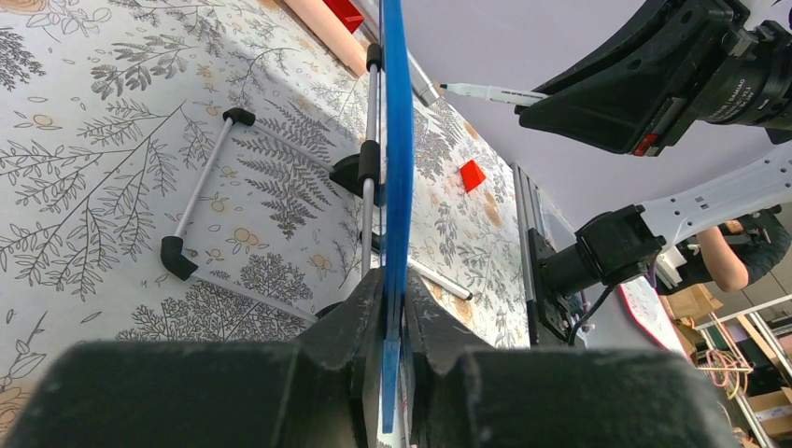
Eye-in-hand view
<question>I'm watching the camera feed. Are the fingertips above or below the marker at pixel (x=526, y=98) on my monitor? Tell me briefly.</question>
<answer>In the image, the fingertips are below the marker at pixel (x=526, y=98).</answer>
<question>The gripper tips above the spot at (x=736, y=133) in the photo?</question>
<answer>No.</answer>
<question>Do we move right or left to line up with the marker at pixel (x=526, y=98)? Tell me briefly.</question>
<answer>right</answer>
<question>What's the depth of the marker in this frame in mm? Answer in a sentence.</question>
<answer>It's roughly 289 mm from the lens.</answer>
